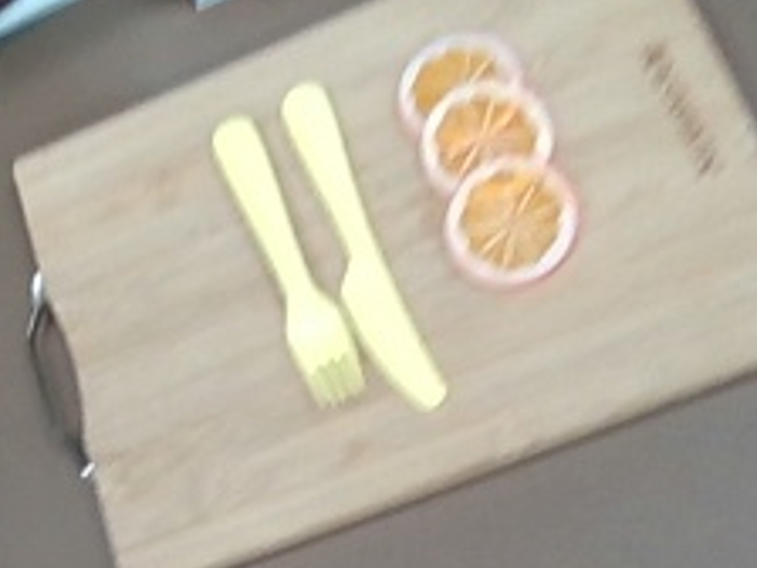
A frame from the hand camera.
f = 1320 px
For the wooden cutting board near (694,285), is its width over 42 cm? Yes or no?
No

